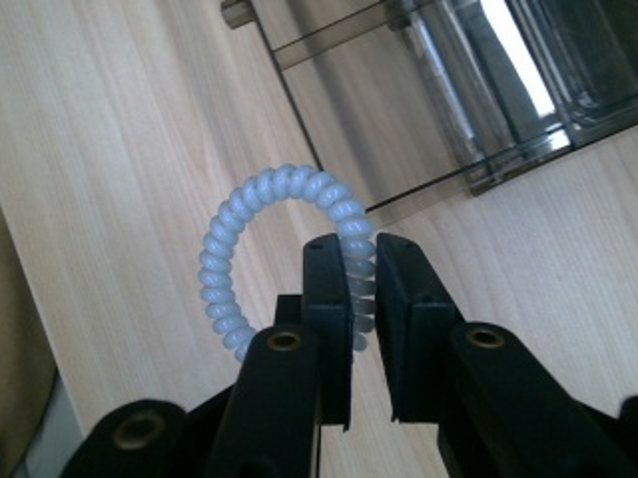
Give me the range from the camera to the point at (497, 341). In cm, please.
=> Around 7.0 cm.
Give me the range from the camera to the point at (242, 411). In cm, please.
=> Around 5.5 cm.
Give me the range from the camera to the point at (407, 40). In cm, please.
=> Around 25.1 cm.
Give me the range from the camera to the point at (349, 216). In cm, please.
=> Around 9.3 cm.
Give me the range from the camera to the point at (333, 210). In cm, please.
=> Around 9.3 cm.
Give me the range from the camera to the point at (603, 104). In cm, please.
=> Around 24.2 cm.
